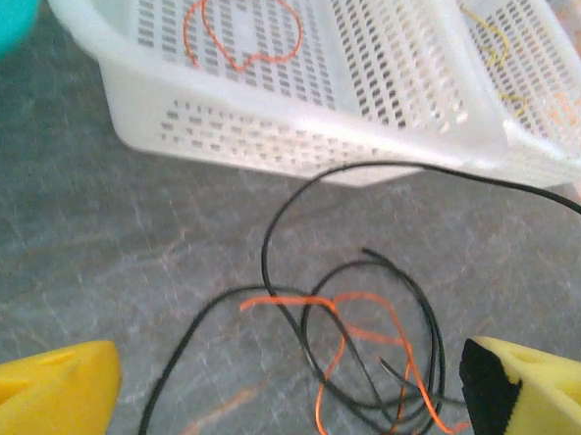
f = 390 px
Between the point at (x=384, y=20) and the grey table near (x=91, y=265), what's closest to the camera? The grey table near (x=91, y=265) is the nearer one.
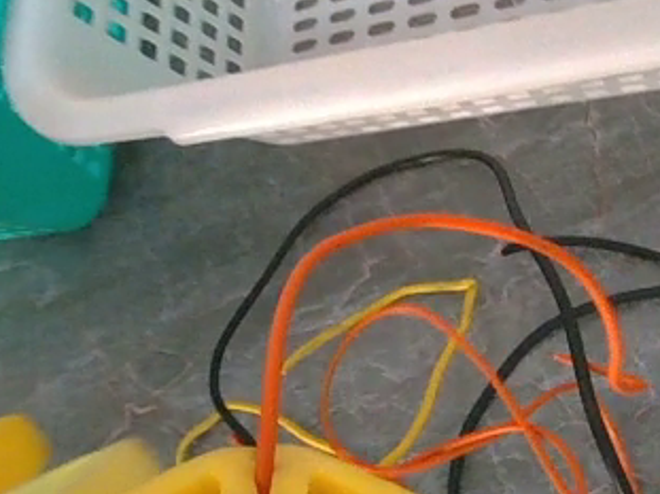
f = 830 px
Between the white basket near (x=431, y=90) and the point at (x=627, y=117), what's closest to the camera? The white basket near (x=431, y=90) is the nearer one.
